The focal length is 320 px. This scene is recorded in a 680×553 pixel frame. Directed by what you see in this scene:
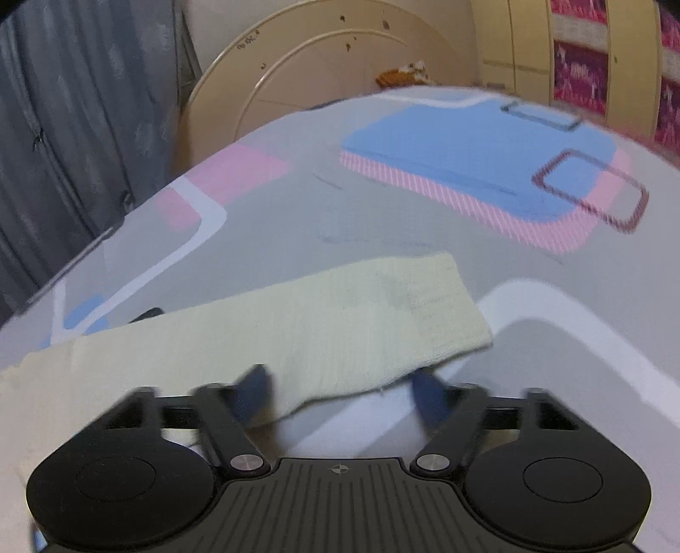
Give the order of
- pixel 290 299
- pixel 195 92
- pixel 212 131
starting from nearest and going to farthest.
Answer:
pixel 290 299 → pixel 195 92 → pixel 212 131

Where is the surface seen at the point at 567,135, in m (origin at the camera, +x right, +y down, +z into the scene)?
(0.258, -0.181, 0.254)

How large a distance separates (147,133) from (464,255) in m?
1.164

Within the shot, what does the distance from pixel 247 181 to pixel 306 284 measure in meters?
0.189

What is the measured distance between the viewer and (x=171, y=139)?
91.8 centimetres

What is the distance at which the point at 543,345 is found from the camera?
0.452 feet

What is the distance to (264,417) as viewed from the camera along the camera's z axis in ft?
0.472

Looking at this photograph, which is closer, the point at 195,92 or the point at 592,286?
the point at 592,286

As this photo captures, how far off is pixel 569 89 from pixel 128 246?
2.094m

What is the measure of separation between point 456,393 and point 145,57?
1251mm

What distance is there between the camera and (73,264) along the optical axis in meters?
0.330

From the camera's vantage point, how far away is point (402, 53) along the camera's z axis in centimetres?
128.4

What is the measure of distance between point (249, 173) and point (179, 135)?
0.942 meters

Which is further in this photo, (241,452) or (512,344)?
(512,344)

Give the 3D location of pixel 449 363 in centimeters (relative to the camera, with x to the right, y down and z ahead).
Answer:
(5.4, 3.3, 14.6)

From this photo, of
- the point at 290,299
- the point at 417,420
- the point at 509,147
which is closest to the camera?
the point at 417,420

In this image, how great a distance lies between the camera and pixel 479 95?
357mm

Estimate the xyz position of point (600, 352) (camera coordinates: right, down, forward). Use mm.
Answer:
(140, 30, 125)

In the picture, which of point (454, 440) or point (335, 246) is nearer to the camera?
point (454, 440)

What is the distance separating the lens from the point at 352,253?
0.680 ft

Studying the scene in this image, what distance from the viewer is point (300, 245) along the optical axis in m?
0.224

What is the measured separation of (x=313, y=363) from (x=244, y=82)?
129.6 cm

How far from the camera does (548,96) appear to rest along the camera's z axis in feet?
4.471
